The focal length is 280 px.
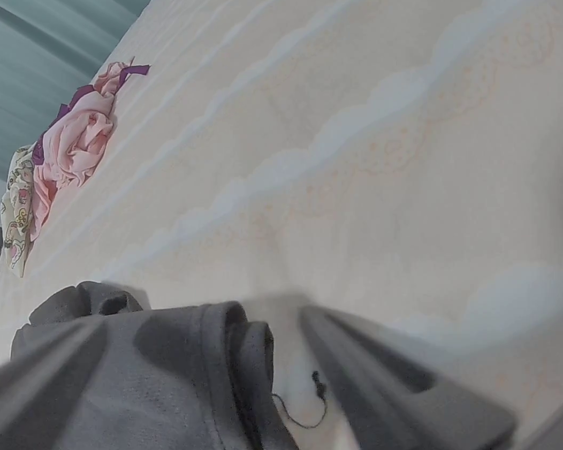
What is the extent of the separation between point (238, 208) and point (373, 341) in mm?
75

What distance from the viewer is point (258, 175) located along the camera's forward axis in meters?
0.122

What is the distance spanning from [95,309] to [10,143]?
2480 mm

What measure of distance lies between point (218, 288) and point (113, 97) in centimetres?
44.0

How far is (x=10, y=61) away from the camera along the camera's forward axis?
0.936 m

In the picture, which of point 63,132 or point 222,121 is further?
point 63,132

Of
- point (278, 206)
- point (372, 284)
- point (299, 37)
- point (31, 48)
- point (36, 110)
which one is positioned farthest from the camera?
point (36, 110)

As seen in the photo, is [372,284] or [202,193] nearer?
[372,284]

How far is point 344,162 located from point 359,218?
2.1 centimetres

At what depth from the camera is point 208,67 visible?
193mm

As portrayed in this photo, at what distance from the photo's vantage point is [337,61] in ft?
0.376

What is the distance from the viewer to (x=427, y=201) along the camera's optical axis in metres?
0.079

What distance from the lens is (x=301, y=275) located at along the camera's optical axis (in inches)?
3.76

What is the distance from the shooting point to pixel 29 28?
2.761 feet

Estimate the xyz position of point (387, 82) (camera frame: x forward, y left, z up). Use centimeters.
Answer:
(9.7, -4.2, 5.1)

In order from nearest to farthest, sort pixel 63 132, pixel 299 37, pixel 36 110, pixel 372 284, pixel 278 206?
1. pixel 372 284
2. pixel 278 206
3. pixel 299 37
4. pixel 63 132
5. pixel 36 110

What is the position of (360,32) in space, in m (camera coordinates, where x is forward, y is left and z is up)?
(0.111, -0.041, 0.084)

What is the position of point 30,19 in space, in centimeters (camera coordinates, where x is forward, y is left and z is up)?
(80.3, 127.4, 108.6)

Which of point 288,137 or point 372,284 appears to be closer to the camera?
point 372,284

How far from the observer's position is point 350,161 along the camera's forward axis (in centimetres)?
9.8

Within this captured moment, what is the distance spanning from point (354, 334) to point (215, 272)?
63mm

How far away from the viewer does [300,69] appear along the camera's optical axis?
128mm

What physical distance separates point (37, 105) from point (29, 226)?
5.250 feet
